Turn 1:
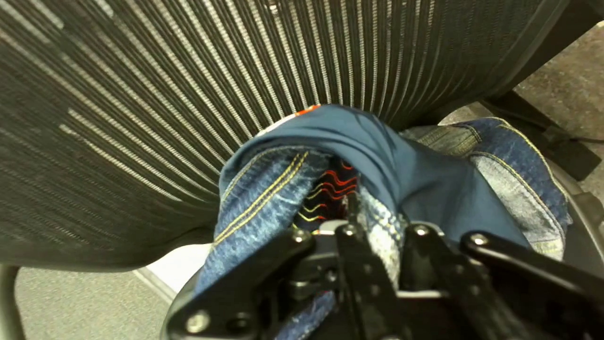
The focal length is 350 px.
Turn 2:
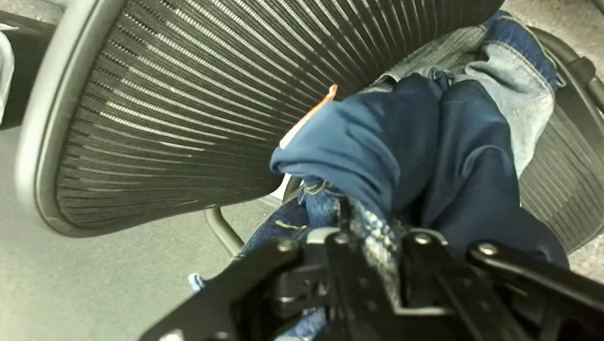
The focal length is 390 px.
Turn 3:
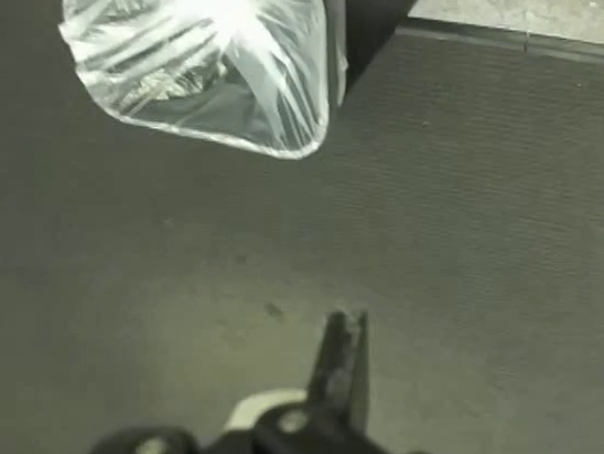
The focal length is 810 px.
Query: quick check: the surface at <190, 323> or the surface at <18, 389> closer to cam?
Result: surface at <190, 323>
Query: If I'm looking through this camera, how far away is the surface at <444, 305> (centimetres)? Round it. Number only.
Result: 179
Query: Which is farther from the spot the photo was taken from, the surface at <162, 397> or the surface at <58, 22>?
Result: surface at <162, 397>
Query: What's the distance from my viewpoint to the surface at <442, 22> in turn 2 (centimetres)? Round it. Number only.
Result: 46
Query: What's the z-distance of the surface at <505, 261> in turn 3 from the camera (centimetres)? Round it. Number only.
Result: 165
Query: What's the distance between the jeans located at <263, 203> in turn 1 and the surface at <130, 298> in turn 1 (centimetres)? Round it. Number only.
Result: 92
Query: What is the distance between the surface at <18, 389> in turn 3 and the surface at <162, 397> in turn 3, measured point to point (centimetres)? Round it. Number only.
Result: 62
